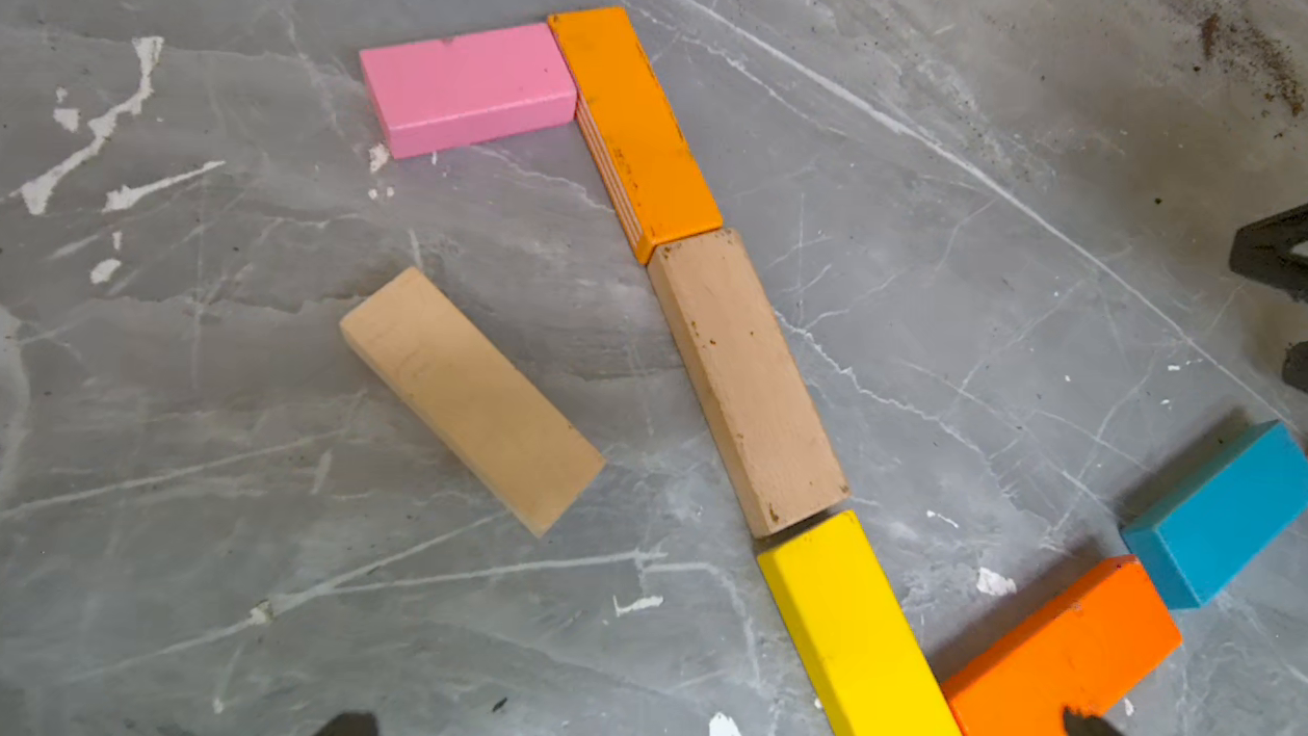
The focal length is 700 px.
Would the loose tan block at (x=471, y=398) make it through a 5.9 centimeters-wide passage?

yes

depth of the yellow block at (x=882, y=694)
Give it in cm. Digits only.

19.0

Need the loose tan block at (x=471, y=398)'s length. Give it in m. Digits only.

0.075

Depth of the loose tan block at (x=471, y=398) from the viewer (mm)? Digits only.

186

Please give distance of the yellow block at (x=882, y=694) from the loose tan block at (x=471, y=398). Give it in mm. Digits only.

134

